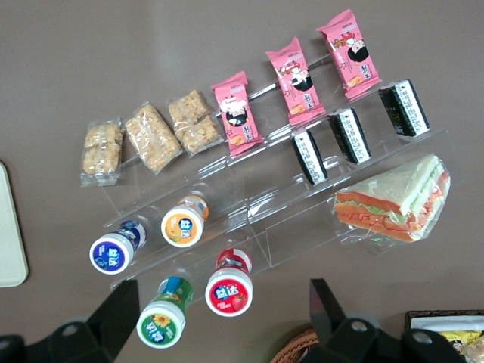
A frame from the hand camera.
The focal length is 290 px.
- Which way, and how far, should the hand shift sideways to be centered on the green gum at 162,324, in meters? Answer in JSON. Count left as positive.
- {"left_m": 0.090}
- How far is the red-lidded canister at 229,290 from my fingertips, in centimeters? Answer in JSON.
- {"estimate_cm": 19.6}
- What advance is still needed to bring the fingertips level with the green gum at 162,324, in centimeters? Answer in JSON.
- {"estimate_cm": 17.5}
